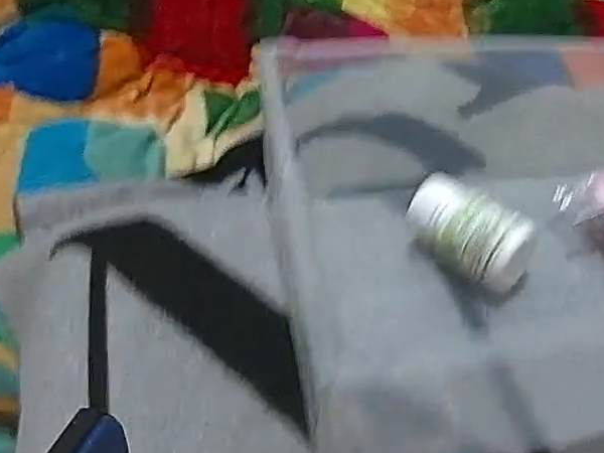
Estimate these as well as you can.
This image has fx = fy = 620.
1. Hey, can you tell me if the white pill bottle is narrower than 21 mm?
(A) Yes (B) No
(B)
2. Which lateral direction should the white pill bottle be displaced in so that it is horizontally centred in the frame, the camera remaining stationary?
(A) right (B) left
(B)
